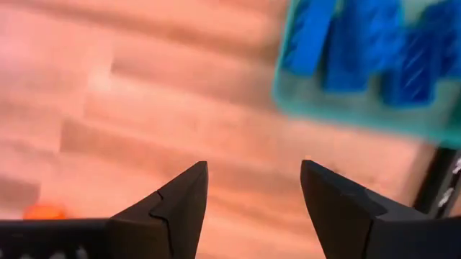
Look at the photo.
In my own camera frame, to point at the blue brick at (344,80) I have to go up.
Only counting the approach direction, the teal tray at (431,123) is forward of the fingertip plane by 12 cm.
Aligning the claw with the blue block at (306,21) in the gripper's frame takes 5 cm to the right and 7 cm up.
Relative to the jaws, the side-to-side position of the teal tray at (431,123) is 18 cm to the right.
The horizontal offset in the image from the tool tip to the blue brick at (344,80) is 8 cm to the right.
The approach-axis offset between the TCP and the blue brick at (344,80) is 10 cm.
